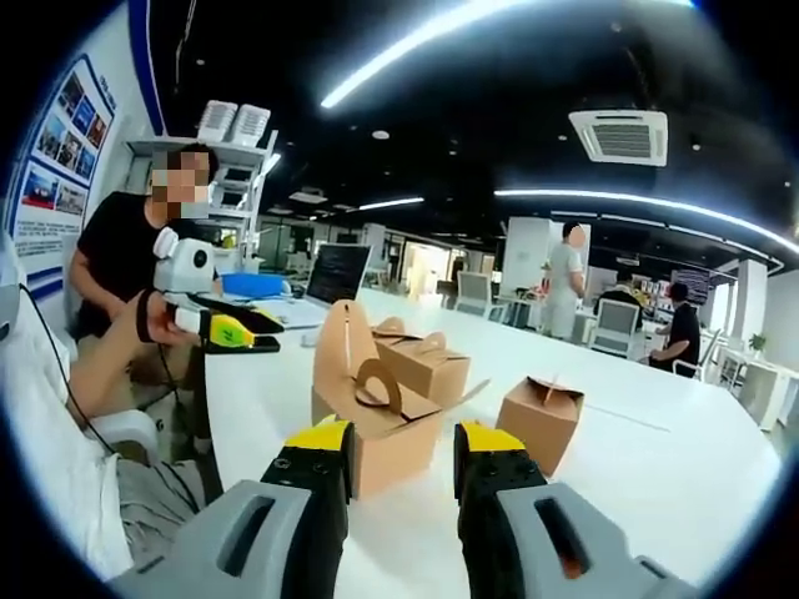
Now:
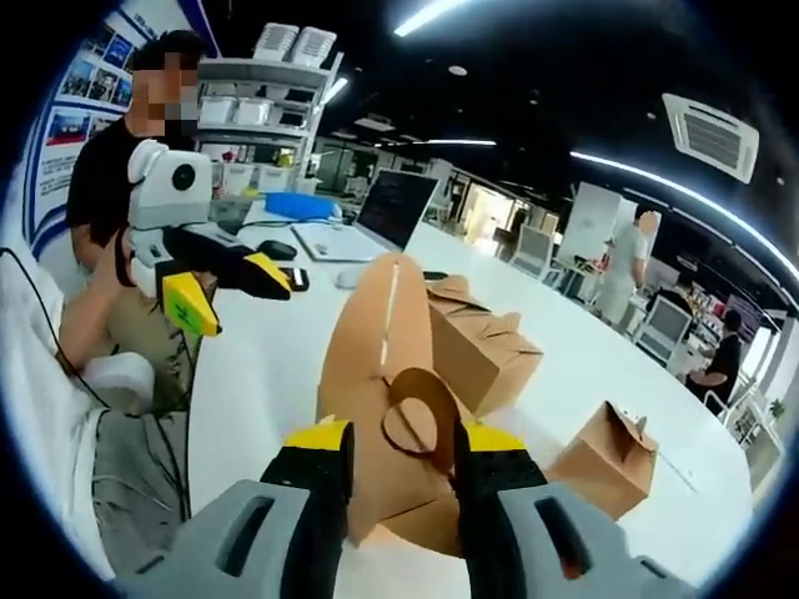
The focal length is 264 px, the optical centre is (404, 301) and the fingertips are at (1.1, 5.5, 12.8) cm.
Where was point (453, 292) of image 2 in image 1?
[393, 330]
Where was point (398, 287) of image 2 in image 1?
[350, 324]
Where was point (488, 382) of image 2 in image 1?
[428, 380]
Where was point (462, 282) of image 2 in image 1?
[398, 322]
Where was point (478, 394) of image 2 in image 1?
[424, 389]
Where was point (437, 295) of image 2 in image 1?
[381, 334]
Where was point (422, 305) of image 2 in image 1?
[368, 328]
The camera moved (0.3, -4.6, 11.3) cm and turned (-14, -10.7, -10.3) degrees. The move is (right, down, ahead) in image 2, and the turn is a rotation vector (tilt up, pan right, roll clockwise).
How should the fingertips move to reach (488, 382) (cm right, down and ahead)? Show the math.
Same point in image 1: (428, 380)
Lens distortion: small
With the camera's turn undone = (428, 380) rotated by (14, 10.7, 10.3) degrees = (468, 322)
Shift in y = 322 - 382 = -60 px
Pixels from centre = 322 - 301 = 21 px
Depth = (focal length * move down - pixels from centre * move ahead) / shift = (264 * (-4.6) - 21 * 11.3) / (-60) = (-1214.4 - 237.3) / (-60) = -1451.7 / (-60) = 24.2 cm
Right of the camera ≈ 8.3 cm
Down from the camera ≈ 8.0 cm
Offset = (right, down, depth) - fingertips = (8.3, 8.0, 24.2) - (1.1, 5.5, 12.8) = (7.2, 2.5, 11.4) cm
Between the fingers? no
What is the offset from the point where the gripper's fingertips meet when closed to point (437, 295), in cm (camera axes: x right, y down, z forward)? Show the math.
Same point in image 1: (381, 334)
Lens distortion: small
With the camera's turn undone = (381, 334) rotated by (14, 10.7, 10.3) degrees = (431, 269)
Shift in y = 269 - 295 = -26 px
Pixels from centre = 269 - 301 = -32 px
Depth = (focal length * move down - pixels from centre * move ahead) / shift = (264 * (-4.6) - (-32) * 11.3) / (-26) = (-1214.4 - (-361.6)) / (-26) = -852.8 / (-26) = 32.8 cm
Right of the camera = (x - centre x) * depth / focal length = (437 - 404) * 32.8 / 264 = 4.1 cm
Down from the camera = (y - centre y) * depth / focal length = (295 - 301) * 32.8 / 264 = -0.7 cm
Offset = (right, down, depth) - fingertips = (4.1, -0.7, 32.8) - (1.1, 5.5, 12.8) = (3.0, -6.2, 20.0) cm
Between the fingers? no
